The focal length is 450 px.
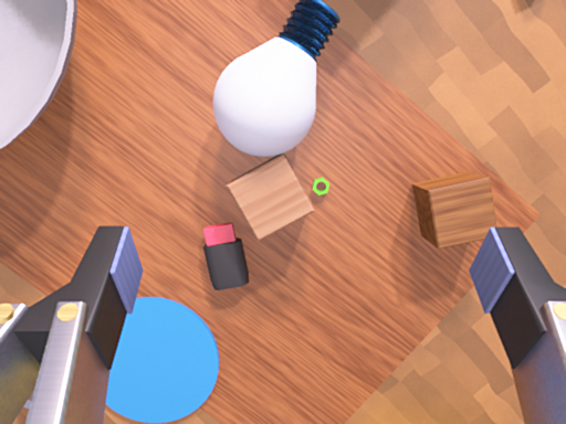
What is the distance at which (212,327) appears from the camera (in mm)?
303

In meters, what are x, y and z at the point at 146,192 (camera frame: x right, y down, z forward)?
(-0.087, -0.012, 0.288)

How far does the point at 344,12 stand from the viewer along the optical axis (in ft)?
0.880

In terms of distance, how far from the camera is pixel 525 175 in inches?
11.21

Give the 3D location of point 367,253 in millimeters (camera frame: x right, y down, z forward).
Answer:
(55, 27, 294)

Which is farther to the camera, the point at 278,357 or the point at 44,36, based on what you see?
the point at 278,357

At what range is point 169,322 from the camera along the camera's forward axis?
0.979 ft

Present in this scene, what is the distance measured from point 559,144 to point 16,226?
348 mm

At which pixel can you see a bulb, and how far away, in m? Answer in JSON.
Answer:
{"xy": [275, 85], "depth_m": 0.223}

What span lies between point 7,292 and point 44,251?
3.9 centimetres

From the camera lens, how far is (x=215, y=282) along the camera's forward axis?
0.284 m

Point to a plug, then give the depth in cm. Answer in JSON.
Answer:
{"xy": [224, 257], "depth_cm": 28.0}

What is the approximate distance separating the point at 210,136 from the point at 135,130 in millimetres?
47

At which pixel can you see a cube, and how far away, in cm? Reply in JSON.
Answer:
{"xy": [270, 197], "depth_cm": 25.1}

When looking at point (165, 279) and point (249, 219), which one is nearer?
point (249, 219)

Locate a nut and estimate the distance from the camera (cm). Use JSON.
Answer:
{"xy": [323, 191], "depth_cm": 28.2}

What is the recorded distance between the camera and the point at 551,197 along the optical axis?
11.30 inches

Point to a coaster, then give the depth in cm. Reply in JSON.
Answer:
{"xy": [161, 362], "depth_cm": 30.4}

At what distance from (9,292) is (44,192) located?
7.3cm

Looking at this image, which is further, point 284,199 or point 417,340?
point 417,340

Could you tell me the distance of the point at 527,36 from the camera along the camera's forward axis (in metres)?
0.270

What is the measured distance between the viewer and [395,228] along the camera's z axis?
0.954 ft
